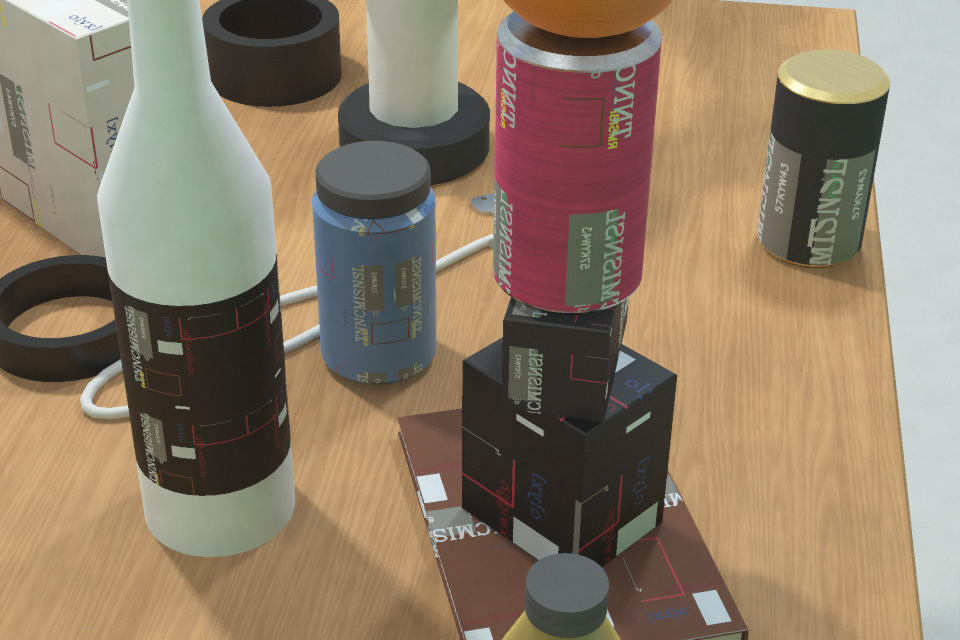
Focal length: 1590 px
### Please report the distance between the lens and the box at (568, 461).
Approx. 714 mm.

### Does the camera see the point at (581, 446) at a greater distance than the point at (801, 83)? Write 1 for yes and 0 for no.
0

### How far is the point at (166, 325) from the box at (568, 461)?
Approx. 188 mm.

### Estimate how far from the lens the point at (328, 229) is.
Approx. 839 mm.

### In terms of depth, which comes first from the camera: the can at (822, 157) or the point at (180, 347)?
The point at (180, 347).

